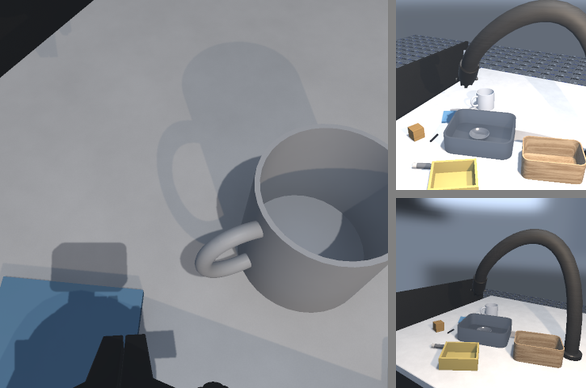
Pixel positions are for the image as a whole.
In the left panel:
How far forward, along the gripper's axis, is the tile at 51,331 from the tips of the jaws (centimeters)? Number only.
15.1
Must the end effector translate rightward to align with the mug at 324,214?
Yes
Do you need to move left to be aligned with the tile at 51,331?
Yes
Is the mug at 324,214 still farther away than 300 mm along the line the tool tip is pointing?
No
